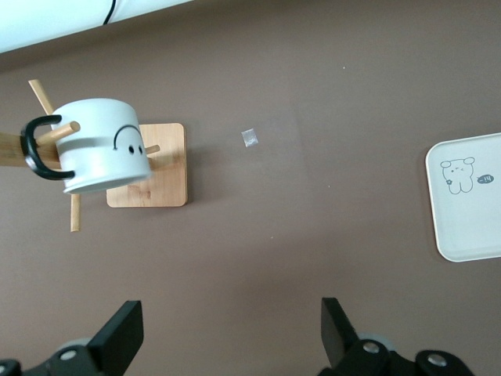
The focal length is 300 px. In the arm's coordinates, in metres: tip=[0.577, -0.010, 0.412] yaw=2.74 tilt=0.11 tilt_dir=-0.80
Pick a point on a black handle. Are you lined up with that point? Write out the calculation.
Black handle: at (28, 142)
Going straight down, the gripper lands at: (269, 213)
Error right in the image: about -0.207 m
Error up in the image: about 0.107 m
Image right, in the arm's axes = (cos(yaw), sin(yaw)) = (cos(2.74), sin(2.74)) = (-0.920, 0.391)
Image up, in the arm's axes = (-sin(yaw), cos(yaw)) = (-0.391, -0.920)
Move = error right * image right + error up * image up = -0.207 * (-0.920, 0.391) + 0.107 * (-0.391, -0.920) = (0.149, -0.179) m
Goal = tip + move = (0.577, -0.010) + (0.149, -0.179) = (0.726, -0.189) m
Distance to move = sqrt(0.149^2 + (-0.179)^2) = 0.233 m
Lined up (within 0.02 m)? 0.233 >= 0.02, so no
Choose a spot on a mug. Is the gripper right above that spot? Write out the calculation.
Mug: at (103, 157)
Going straight down, the gripper lands at: (269, 213)
Error right in the image: about -0.158 m
Error up in the image: about 0.095 m
Image right, in the arm's axes = (cos(yaw), sin(yaw)) = (cos(2.74), sin(2.74)) = (-0.920, 0.391)
Image up, in the arm's axes = (-sin(yaw), cos(yaw)) = (-0.391, -0.920)
Move = error right * image right + error up * image up = -0.158 * (-0.920, 0.391) + 0.095 * (-0.391, -0.920) = (0.108, -0.149) m
Goal = tip + move = (0.577, -0.010) + (0.108, -0.149) = (0.685, -0.159) m
Distance to move = sqrt(0.108^2 + (-0.149)^2) = 0.184 m
Lined up (within 0.02 m)? 0.184 >= 0.02, so no
